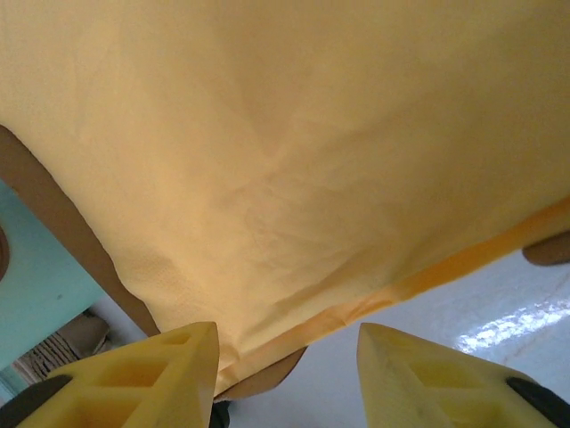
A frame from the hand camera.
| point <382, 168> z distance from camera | 8 centimeters. |
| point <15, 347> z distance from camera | 19 centimeters. |
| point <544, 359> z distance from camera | 12 centimeters. |
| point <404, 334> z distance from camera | 8 centimeters. |
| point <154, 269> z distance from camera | 15 centimeters. |
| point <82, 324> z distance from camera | 37 centimeters. |
